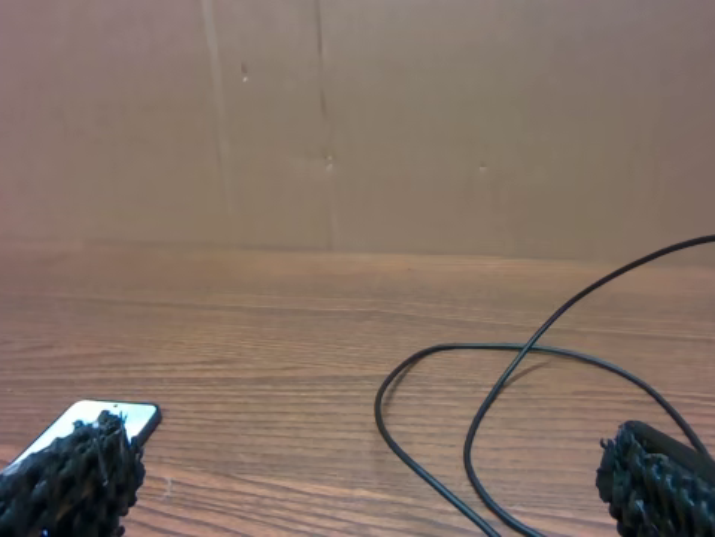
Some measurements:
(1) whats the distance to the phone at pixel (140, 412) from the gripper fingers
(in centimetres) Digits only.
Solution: 33.1
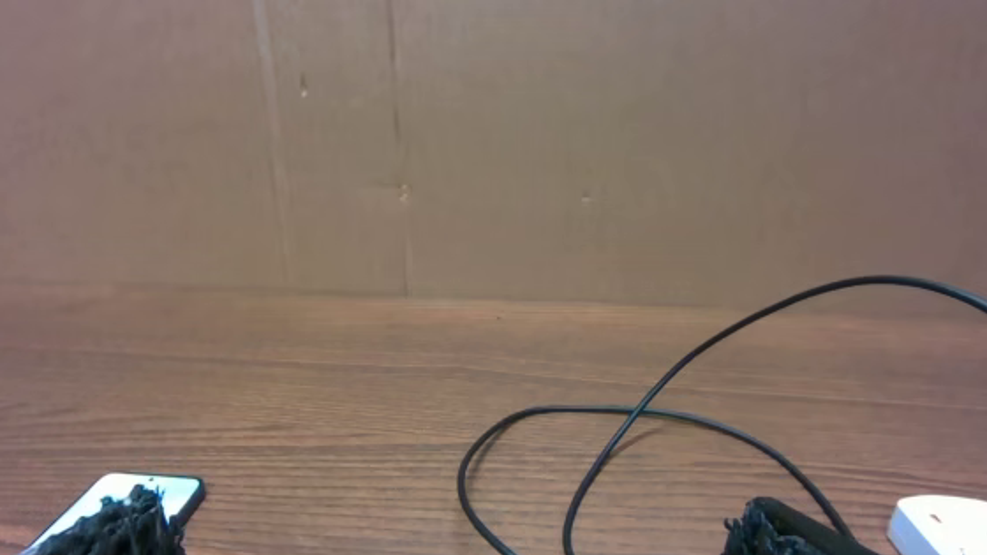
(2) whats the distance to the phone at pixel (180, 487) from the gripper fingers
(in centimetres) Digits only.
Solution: 33.2
